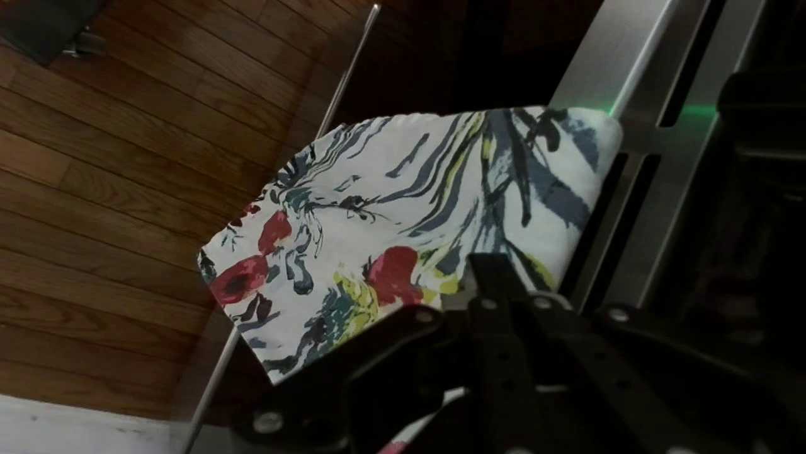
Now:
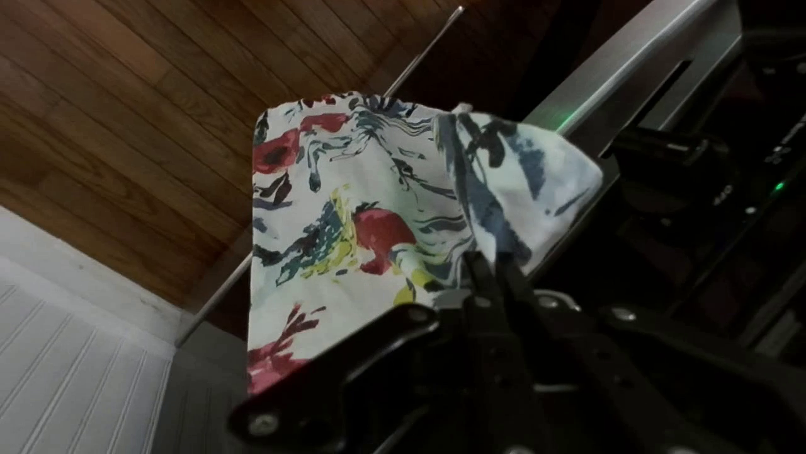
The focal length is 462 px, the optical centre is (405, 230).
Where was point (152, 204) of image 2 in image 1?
[97, 318]
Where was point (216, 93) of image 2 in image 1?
[132, 173]
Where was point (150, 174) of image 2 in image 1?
[84, 286]
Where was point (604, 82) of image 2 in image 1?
[649, 32]
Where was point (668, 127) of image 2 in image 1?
[744, 65]
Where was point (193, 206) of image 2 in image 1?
[146, 305]
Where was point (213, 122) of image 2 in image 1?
[139, 206]
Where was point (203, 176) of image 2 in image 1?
[146, 269]
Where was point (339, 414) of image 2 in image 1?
on the gripper
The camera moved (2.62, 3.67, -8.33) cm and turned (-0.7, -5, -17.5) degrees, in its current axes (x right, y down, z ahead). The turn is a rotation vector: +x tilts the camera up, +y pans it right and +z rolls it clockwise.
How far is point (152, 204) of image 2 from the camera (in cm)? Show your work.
Match in image 1: (97, 318)
Lens distortion: small
With the camera's turn undone = (97, 318) rotated by (0.7, 5, 17.5) degrees = (142, 222)
Parallax in y = 222 − 204 = 18 px
Pixels from centre = 222 − 230 = -8 px
Depth = (focal length × move down − pixels from centre × move ahead) / parallax = (462 × 3.67 − (-8) × (-8.33)) / 18 = (1695.54 − 66.64) / 18 = 1628.9 / 18 = 90.5 cm
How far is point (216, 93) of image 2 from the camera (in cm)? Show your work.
Match in image 1: (132, 173)
Lens distortion: small
With the camera's turn undone = (132, 173) rotated by (0.7, 5, 17.5) degrees = (211, 100)
Parallax in y = 100 − 93 = 7 px, too small to triangulate
Estimated depth ≈ 89.3 cm
